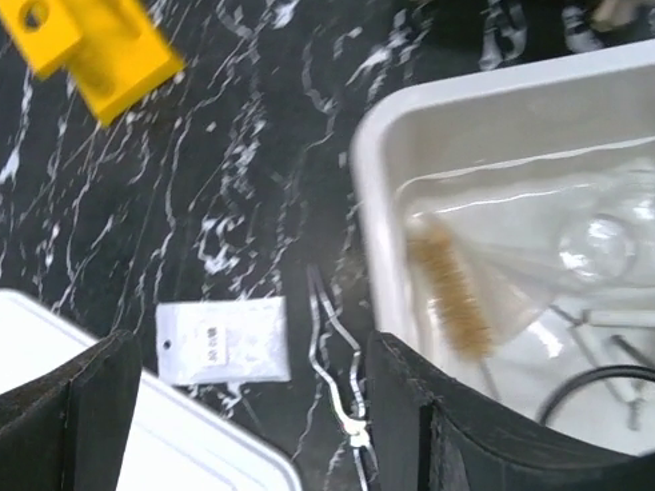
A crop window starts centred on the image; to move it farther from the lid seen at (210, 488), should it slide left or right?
right
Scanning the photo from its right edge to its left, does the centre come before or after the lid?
before
